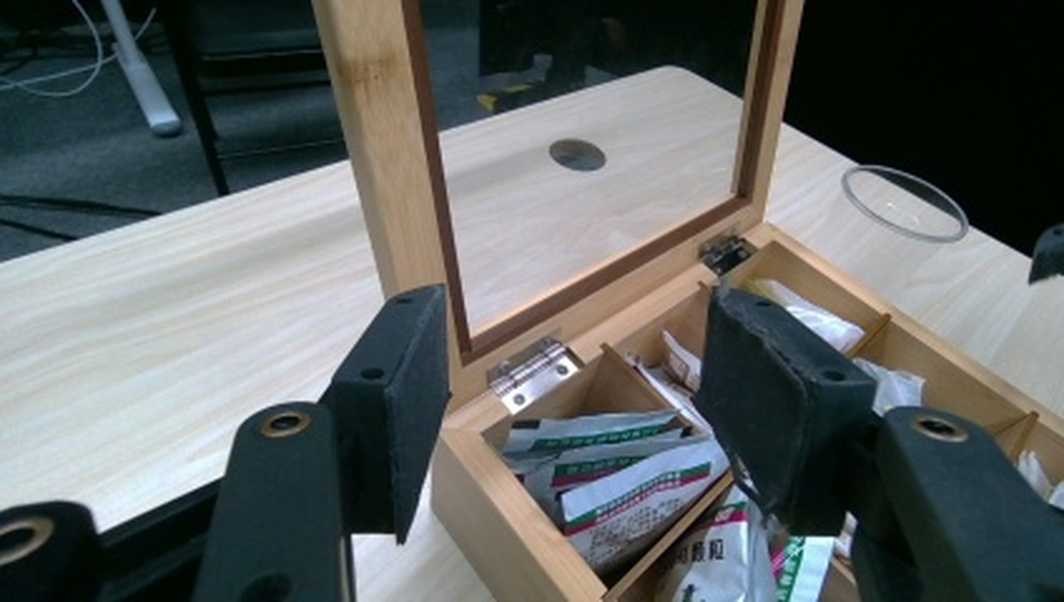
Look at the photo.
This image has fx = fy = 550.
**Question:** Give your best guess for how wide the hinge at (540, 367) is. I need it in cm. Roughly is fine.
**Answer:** About 2 cm.

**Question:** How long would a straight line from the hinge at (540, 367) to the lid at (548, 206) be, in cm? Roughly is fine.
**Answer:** About 6 cm.

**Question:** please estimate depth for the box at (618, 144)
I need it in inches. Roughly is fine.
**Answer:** About 9 in.

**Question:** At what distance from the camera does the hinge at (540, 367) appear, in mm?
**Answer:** About 220 mm.

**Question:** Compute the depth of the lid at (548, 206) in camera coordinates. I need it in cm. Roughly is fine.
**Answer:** About 21 cm.

